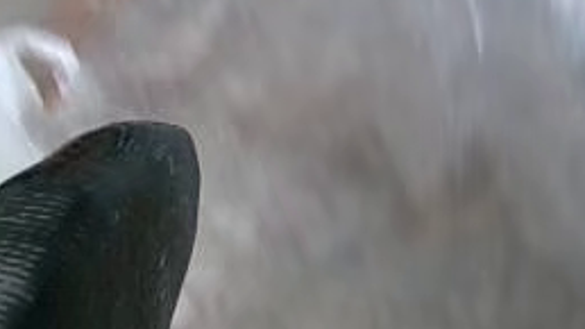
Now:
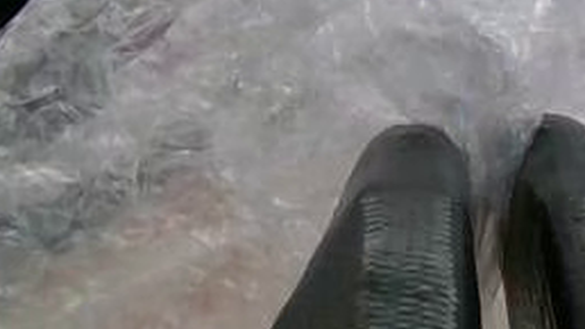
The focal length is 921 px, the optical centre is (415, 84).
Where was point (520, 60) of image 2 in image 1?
moved
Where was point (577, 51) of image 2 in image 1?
moved
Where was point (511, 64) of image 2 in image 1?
moved
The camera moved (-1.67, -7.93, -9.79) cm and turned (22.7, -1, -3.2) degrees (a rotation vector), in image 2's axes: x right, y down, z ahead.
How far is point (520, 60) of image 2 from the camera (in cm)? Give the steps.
In image 1: it moved, so can't triangulate
Depth by eye ≈ 10.7 cm
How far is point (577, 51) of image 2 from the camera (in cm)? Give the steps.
In image 1: it moved, so can't triangulate
Depth by eye ≈ 11.2 cm
